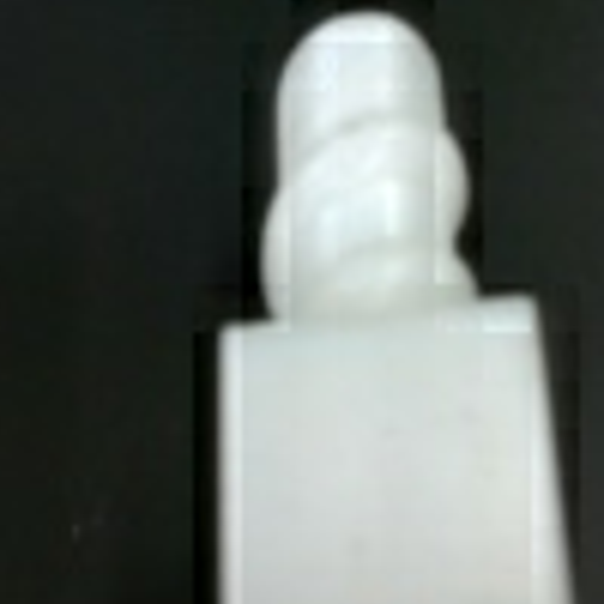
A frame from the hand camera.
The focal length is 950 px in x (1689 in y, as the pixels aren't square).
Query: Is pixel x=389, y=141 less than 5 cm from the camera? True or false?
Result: False
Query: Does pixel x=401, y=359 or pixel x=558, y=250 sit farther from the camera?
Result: The more distant is pixel x=558, y=250.
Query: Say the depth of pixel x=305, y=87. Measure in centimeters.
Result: I'd estimate 11.0 cm.
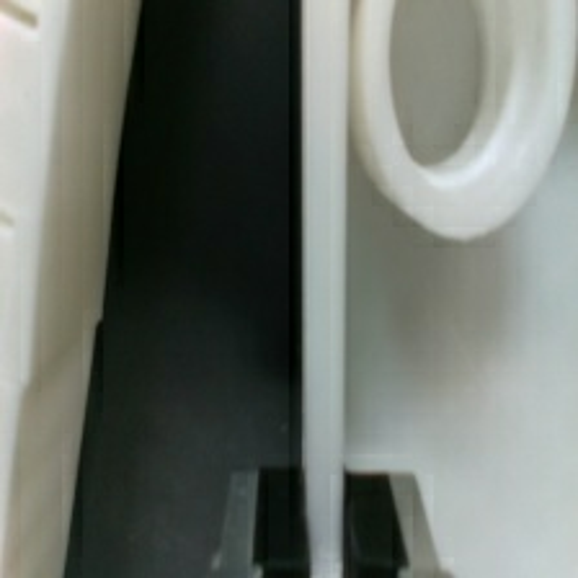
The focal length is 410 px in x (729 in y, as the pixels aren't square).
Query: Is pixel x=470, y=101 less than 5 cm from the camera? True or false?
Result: False
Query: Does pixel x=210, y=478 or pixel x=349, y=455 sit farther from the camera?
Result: The more distant is pixel x=210, y=478.
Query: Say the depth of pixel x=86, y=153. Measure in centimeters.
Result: I'd estimate 8.4 cm.
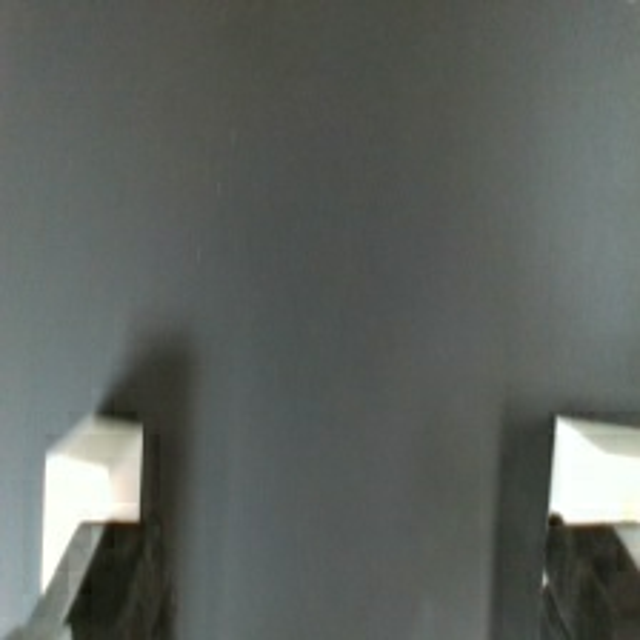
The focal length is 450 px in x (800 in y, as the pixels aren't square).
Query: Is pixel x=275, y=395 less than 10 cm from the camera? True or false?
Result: False
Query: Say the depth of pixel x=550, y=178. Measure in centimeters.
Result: I'd estimate 17.7 cm.
